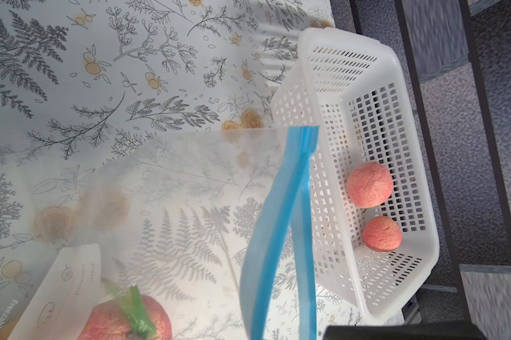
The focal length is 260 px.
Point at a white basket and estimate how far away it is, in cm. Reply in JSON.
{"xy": [342, 91], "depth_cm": 46.0}
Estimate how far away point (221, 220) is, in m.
0.315
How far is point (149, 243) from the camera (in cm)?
26.3
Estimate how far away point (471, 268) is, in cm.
50.9
